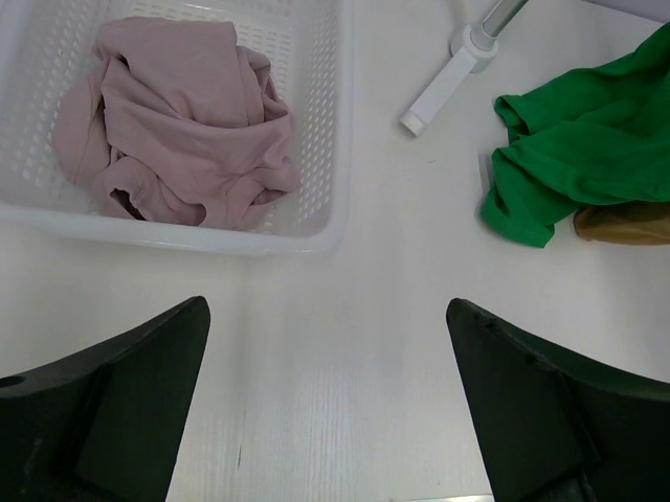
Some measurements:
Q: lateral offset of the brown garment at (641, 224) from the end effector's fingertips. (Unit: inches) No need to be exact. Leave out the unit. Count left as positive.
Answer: -12
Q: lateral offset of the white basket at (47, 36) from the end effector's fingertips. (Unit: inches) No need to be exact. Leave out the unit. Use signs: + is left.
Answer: 9
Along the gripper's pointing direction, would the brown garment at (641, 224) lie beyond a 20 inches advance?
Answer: No.
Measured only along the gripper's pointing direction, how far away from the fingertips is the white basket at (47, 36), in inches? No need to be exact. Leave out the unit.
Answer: 10
